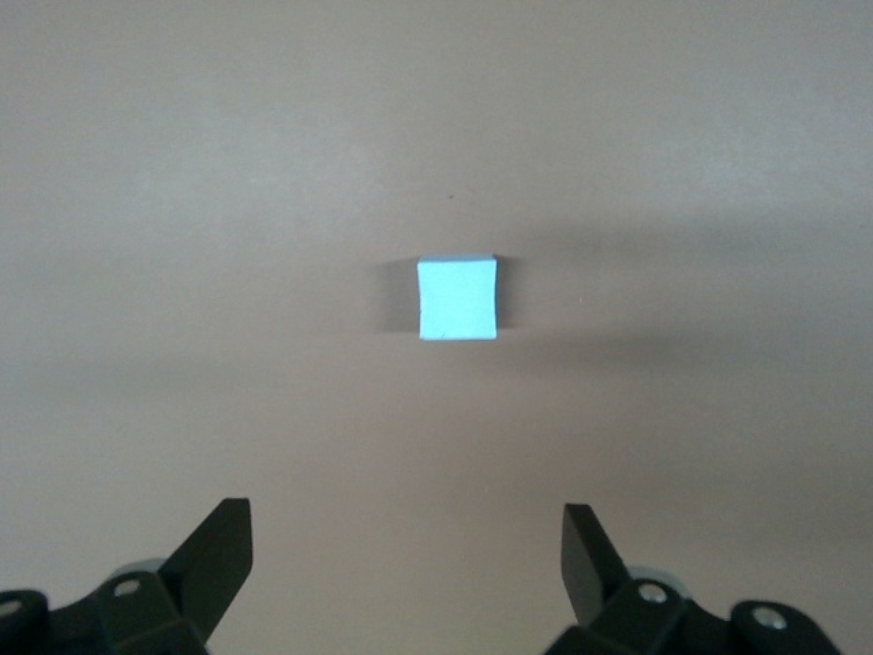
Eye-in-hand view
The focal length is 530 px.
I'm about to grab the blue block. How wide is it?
Approximately 0.055 m.
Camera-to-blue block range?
Approximately 0.396 m.
